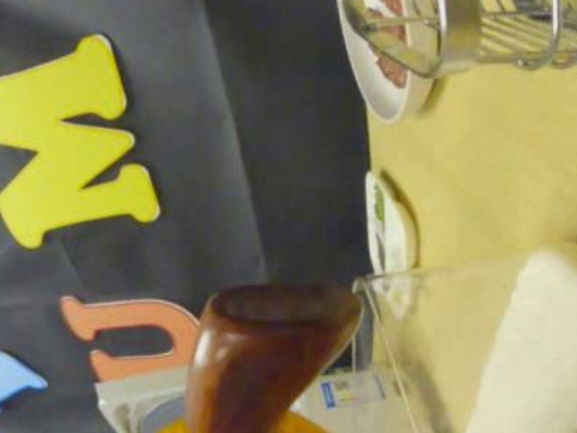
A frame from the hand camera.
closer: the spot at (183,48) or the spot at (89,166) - The spot at (183,48).
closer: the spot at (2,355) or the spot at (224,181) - The spot at (224,181).
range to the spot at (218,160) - 76.5 centimetres.
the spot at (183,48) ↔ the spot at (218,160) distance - 21.5 centimetres.
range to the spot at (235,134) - 74.0 centimetres.
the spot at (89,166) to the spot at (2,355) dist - 59.0 centimetres.
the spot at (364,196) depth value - 80.3 centimetres.
